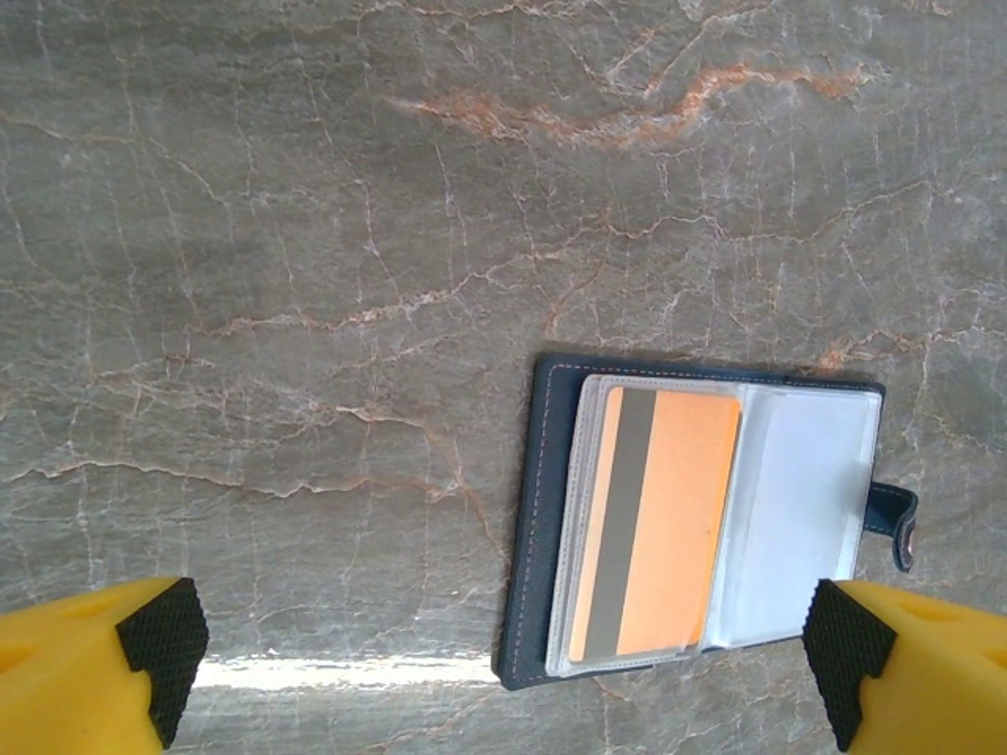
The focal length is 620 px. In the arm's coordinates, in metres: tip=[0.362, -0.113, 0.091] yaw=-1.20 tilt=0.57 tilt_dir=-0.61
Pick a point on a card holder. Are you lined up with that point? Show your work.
Card holder: pixel (535, 521)
Spot straight below the gripper: (365, 473)
Error right in the image ~ 0.049 m
Error up in the image ~ -0.021 m
Image right, in the arm's axes = (cos(yaw), sin(yaw)) = (cos(-1.20), sin(-1.20)) = (0.362, -0.932)
Image up, in the arm's axes = (-sin(yaw), cos(yaw)) = (0.932, 0.362)
Move = error right * image right + error up * image up = 0.049 * (0.362, -0.932) + (-0.021) * (0.932, 0.362) = (-0.002, -0.053) m
Goal = tip + move = (0.362, -0.113) + (-0.002, -0.053) = (0.360, -0.166) m
Distance to move = sqrt((-0.002)**2 + (-0.053)**2) = 0.053 m
Lined up (within 0.02 m)? 0.053 >= 0.02, so no
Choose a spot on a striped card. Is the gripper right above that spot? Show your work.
Striped card: pixel (669, 527)
Spot straight below the gripper: (365, 473)
Error right in the image ~ 0.094 m
Error up in the image ~ -0.030 m
Image right, in the arm's axes = (cos(yaw), sin(yaw)) = (cos(-1.20), sin(-1.20)) = (0.362, -0.932)
Image up, in the arm's axes = (-sin(yaw), cos(yaw)) = (0.932, 0.362)
Move = error right * image right + error up * image up = 0.094 * (0.362, -0.932) + (-0.030) * (0.932, 0.362) = (0.006, -0.098) m
Goal = tip + move = (0.362, -0.113) + (0.006, -0.098) = (0.368, -0.211) m
Distance to move = sqrt(0.006**2 + (-0.098)**2) = 0.098 m
Lined up (within 0.02 m)? 0.098 >= 0.02, so no
